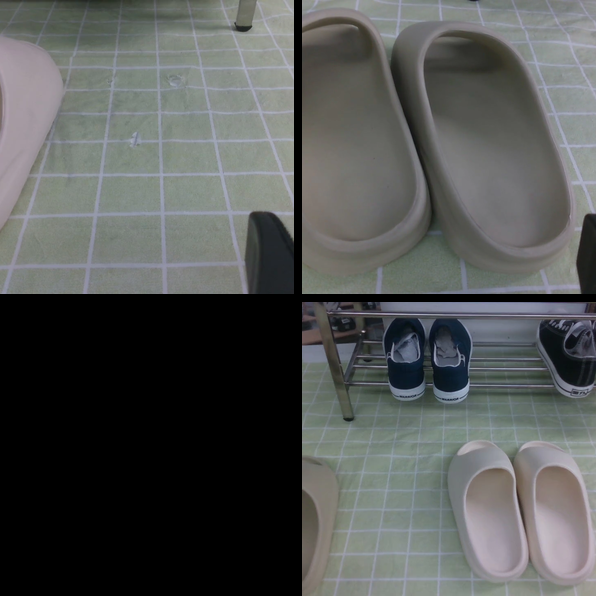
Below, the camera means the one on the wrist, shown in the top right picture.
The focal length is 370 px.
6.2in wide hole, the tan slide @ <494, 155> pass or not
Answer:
yes
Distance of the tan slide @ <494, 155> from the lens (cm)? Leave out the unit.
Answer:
26.1
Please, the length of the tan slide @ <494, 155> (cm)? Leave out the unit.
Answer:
17.2
